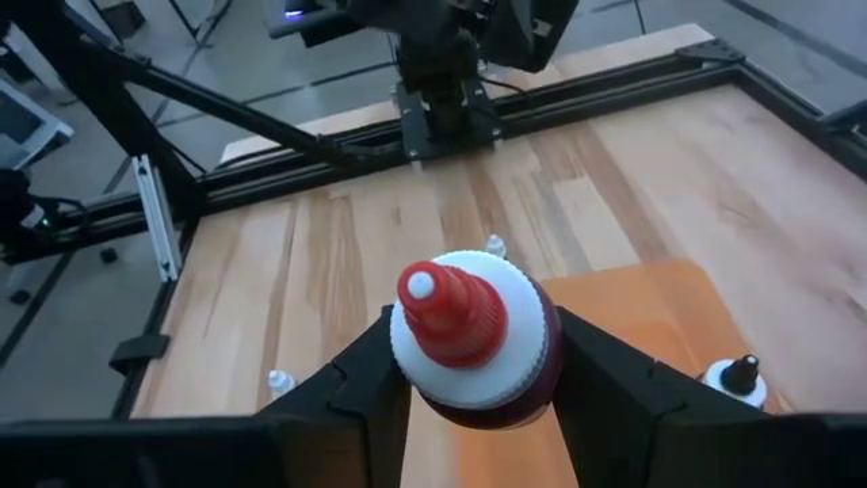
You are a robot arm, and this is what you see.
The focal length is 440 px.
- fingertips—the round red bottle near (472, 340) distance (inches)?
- ~1.3 in
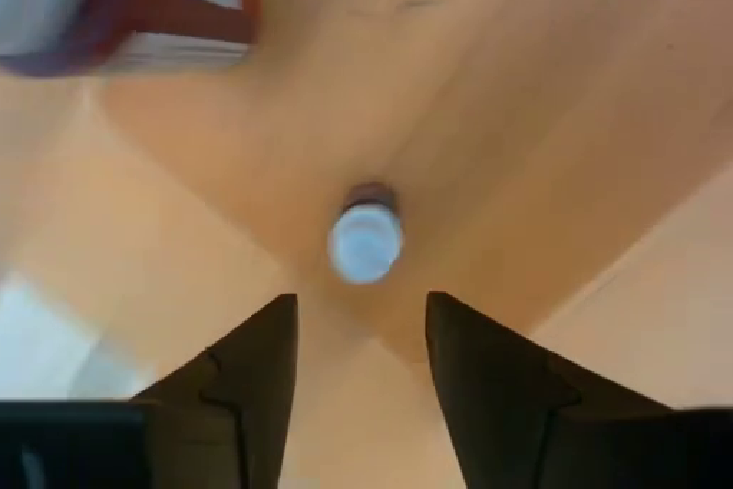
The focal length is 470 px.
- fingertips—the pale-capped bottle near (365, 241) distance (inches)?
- ~0.7 in
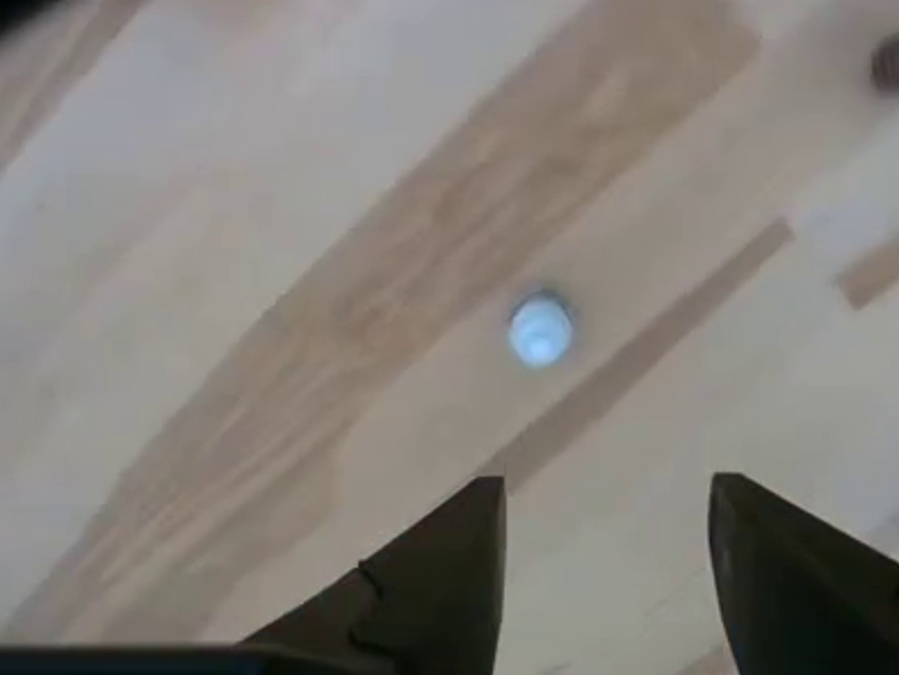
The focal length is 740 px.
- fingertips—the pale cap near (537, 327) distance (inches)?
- ~5.3 in
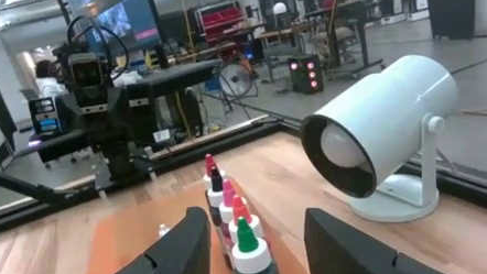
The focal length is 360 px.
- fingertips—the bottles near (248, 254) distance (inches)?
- ~6.2 in
